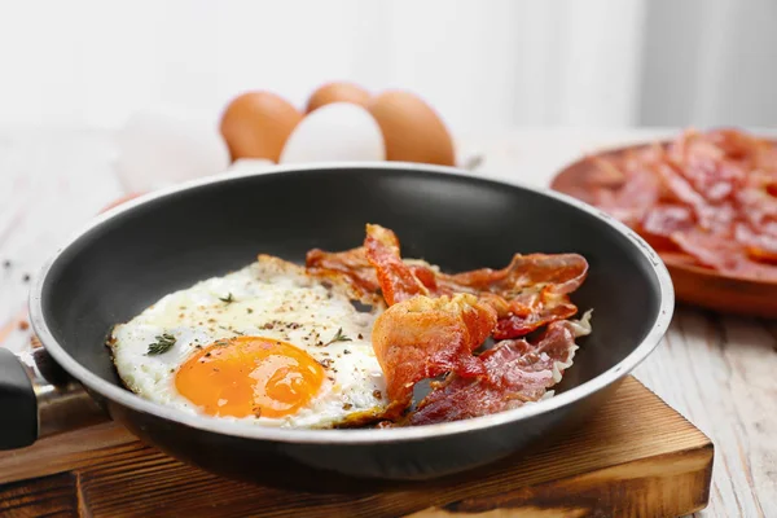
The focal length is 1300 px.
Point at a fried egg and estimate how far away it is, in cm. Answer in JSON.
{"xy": [258, 349], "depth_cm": 48.3}
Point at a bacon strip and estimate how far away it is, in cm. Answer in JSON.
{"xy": [495, 288], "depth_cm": 54.4}
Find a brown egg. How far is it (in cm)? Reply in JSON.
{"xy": [412, 130], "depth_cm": 71.9}
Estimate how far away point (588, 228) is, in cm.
53.8
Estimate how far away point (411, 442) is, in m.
0.398
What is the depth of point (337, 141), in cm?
68.3
